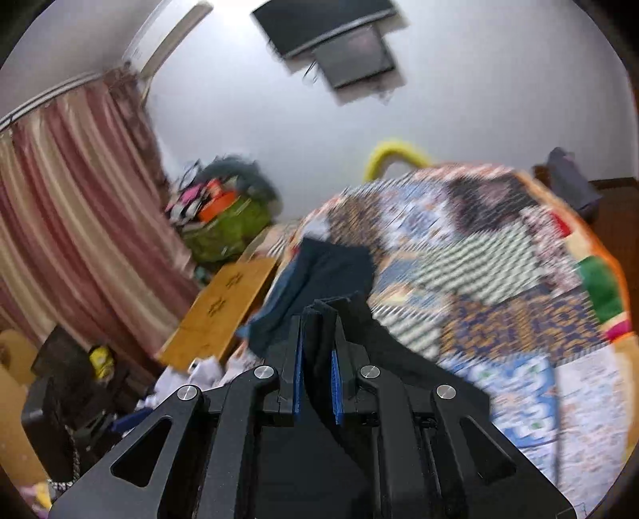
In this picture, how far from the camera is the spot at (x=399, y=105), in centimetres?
The depth is 110.9 centimetres.

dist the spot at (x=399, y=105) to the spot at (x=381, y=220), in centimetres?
It comes to 91.7 centimetres.

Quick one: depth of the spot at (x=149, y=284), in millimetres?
I'd estimate 1446 millimetres.

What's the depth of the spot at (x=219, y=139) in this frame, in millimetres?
It's roughly 1598 millimetres from the lens.

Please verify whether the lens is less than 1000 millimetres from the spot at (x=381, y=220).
yes

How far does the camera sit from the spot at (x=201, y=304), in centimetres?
Roughly 89.4 centimetres from the viewpoint.

